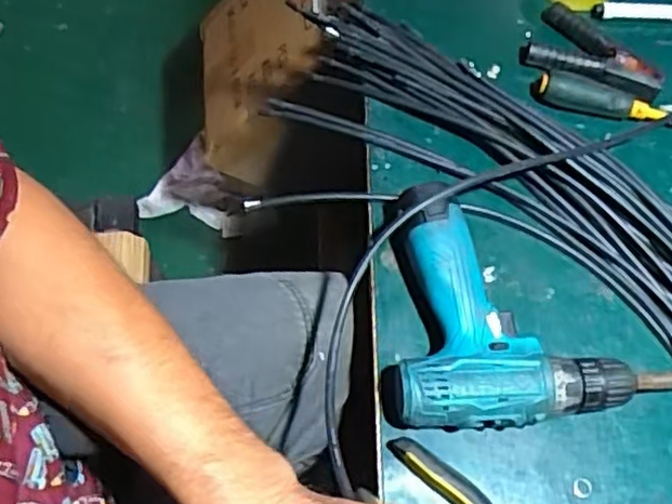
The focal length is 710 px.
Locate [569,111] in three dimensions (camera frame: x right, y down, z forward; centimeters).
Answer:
(23.2, -13.9, 69.1)

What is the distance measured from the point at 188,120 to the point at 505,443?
112.1 cm

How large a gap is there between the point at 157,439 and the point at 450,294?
262 millimetres

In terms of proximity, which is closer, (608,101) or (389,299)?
(389,299)

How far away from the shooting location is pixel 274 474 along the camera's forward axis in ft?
1.276

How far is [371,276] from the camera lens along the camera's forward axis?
23.31 inches

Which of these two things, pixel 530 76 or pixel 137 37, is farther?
pixel 137 37

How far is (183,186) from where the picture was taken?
1.420 meters

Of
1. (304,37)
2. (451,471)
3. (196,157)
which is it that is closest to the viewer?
(451,471)

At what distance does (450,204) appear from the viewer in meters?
0.578

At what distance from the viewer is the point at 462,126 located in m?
0.663

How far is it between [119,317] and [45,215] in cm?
6.9

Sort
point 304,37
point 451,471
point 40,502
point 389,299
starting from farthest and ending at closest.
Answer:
point 304,37 > point 389,299 > point 451,471 > point 40,502

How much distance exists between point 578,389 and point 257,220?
93.3 cm

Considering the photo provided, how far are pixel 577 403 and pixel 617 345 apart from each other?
9.3 cm

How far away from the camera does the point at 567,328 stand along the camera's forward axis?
597 millimetres

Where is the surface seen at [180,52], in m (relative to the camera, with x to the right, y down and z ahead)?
(-0.338, -0.434, 1.549)

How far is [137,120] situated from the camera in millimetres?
1482

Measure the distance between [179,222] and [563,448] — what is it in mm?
1007

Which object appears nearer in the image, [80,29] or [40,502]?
[40,502]

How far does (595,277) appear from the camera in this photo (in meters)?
0.619

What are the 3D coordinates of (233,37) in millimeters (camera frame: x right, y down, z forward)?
(-154, -323, 1066)

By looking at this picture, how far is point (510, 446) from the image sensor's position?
0.545m
